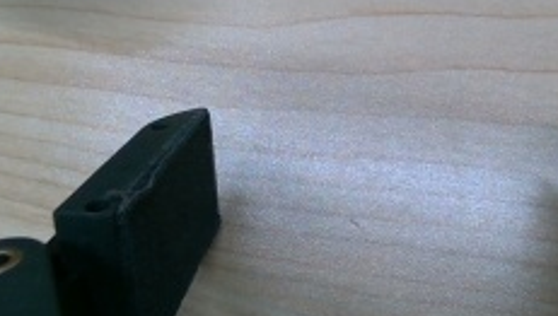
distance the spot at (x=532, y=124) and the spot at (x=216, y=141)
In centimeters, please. around 6.8 cm
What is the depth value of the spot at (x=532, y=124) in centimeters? around 10.6 cm
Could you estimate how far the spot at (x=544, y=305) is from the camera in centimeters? around 9.1 cm
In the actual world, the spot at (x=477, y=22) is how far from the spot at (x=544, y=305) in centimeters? around 6.5 cm
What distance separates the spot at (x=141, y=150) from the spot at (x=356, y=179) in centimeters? around 4.7 cm
